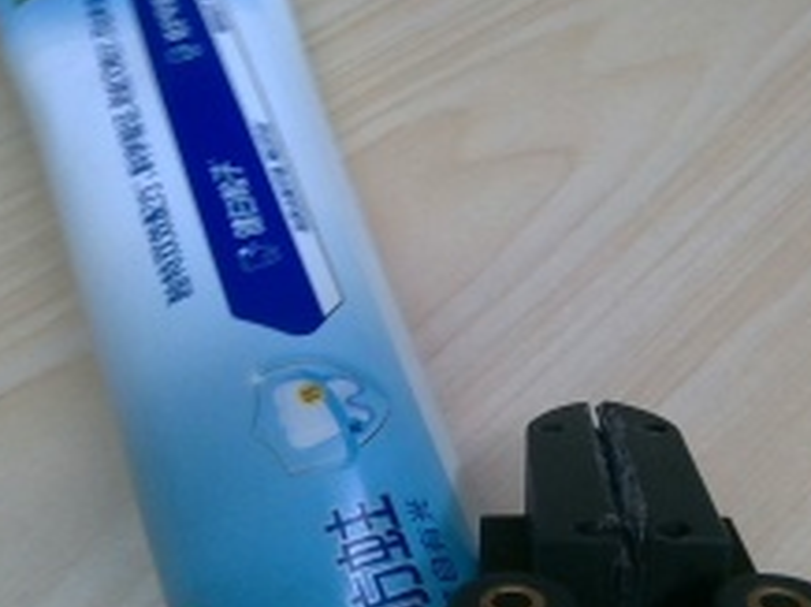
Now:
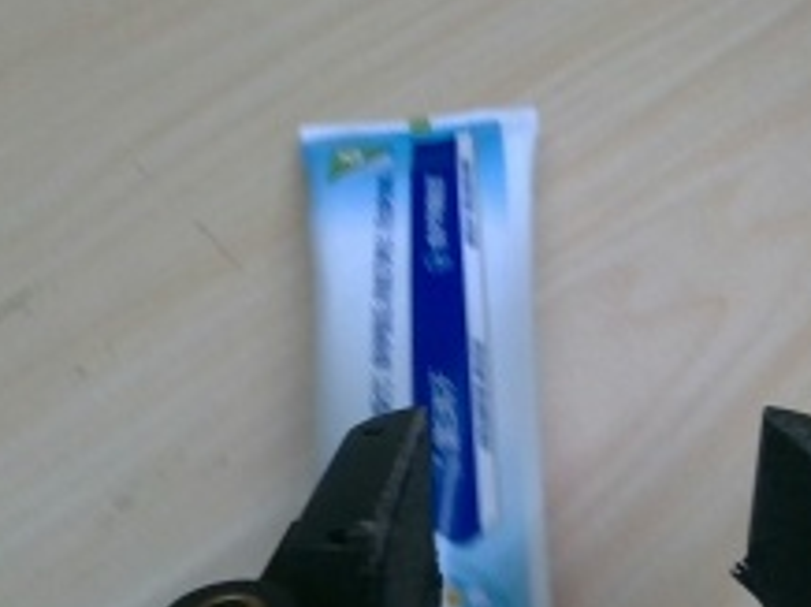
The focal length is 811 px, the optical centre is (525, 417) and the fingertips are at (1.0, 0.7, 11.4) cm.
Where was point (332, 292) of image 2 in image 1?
[51, 111]
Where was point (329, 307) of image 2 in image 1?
[51, 126]
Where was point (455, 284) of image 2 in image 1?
[214, 70]
